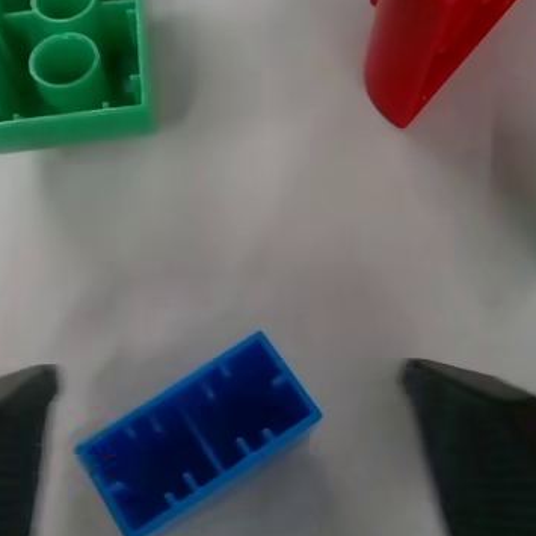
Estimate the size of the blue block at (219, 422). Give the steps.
True span ≈ 3.4 cm
Edges: (102, 498), (293, 376)
Span in pixels = sqrt((293 - 102)^2 + (498 - 376)^2) = 227 px
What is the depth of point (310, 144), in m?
0.129
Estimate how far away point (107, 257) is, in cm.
12.4
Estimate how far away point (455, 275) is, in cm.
11.6
